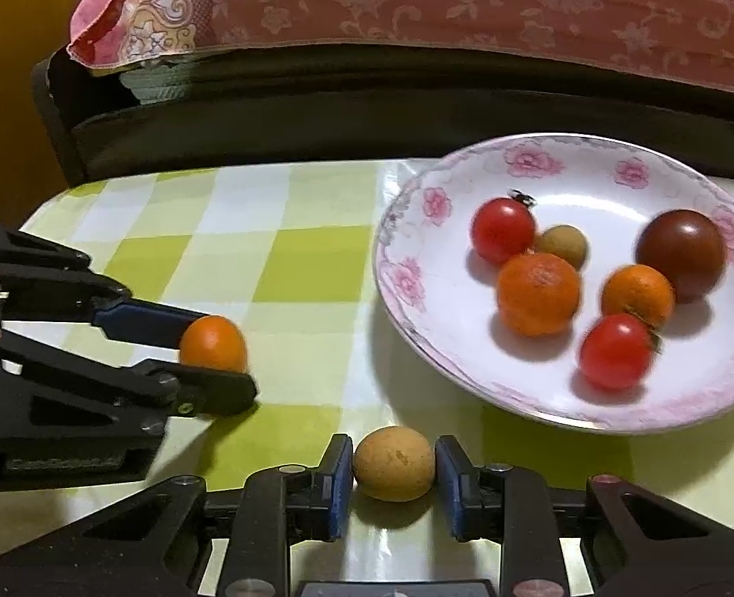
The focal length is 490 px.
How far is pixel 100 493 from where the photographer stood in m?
0.173

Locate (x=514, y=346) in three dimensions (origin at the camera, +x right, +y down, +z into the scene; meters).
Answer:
(0.059, 0.019, 0.190)

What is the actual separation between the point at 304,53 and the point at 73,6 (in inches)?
26.94

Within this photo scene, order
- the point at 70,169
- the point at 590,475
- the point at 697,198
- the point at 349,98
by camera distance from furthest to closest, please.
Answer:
the point at 70,169 > the point at 349,98 > the point at 697,198 > the point at 590,475

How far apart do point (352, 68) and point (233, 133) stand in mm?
94

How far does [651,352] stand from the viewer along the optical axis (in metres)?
0.152

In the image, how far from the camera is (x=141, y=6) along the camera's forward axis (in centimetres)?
28.7

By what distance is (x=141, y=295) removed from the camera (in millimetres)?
257

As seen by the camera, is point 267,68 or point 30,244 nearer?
point 30,244

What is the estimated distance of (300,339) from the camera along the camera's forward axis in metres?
0.220

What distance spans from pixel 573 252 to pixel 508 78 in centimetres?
13.1

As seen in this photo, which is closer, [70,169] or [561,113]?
[561,113]

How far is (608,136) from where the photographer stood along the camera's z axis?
25.9 centimetres

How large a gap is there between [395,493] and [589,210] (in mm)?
183

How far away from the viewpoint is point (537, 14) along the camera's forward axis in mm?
235

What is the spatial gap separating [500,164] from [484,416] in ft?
0.459

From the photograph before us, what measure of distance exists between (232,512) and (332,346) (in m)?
0.130

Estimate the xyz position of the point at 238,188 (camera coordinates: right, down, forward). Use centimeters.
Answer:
(-8.4, -7.1, 30.8)

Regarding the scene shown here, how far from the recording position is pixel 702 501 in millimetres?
133

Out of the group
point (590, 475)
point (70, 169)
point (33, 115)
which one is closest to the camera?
point (590, 475)

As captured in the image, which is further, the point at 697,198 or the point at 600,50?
the point at 600,50

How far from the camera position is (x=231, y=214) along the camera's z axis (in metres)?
0.295

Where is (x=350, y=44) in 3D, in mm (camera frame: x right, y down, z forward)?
(-13, -161, 283)
